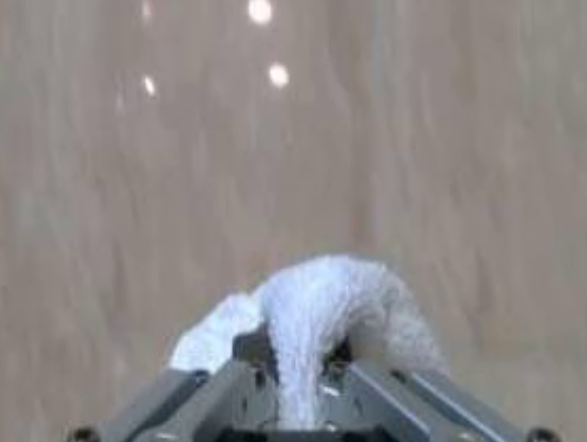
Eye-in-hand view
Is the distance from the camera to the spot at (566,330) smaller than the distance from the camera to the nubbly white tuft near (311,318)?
Nope.
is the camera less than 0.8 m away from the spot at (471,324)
Yep.
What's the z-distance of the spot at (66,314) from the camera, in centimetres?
About 37.0 cm.
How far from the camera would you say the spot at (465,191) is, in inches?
About 14.4 in.
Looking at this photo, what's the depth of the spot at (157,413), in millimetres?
About 147 mm.
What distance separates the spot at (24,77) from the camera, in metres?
About 0.378 m.
